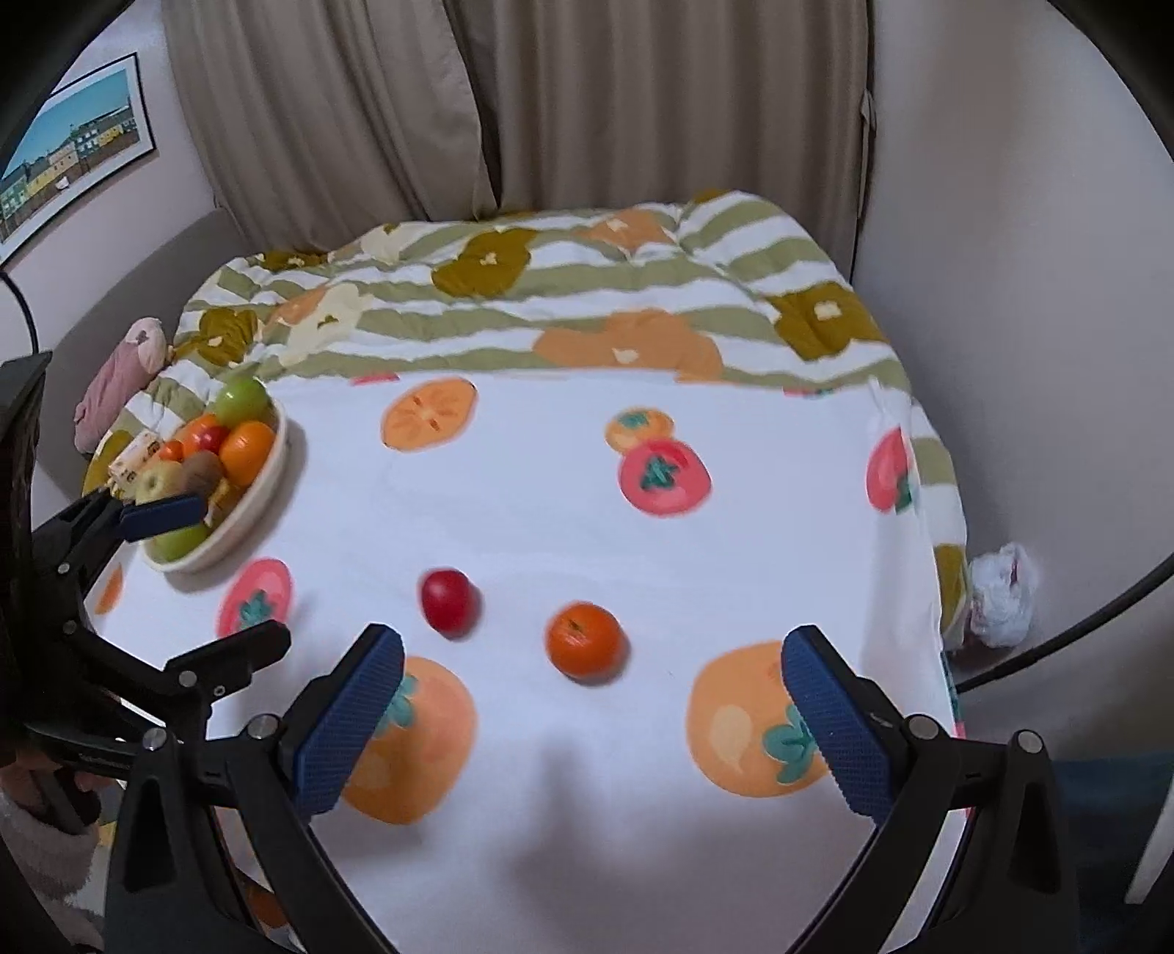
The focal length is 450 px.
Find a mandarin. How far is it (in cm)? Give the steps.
Pixel: (585, 638)
Edges: (559, 671), (614, 616)
Apparent span = √((614 - 559)² + (671 - 616)²) = 78 px
Real span ≈ 3.7 cm
Depth = focal length · real span / apparent span = 450 · 3.7 / 78 = 21.3 cm
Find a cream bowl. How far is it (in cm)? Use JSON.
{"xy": [257, 489], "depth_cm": 27.2}
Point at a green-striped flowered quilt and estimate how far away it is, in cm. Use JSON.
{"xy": [588, 307], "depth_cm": 71.9}
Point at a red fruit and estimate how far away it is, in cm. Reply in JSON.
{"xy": [446, 601], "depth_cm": 22.3}
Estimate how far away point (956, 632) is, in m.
0.430
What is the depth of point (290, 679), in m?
0.218
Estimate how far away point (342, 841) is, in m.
0.160
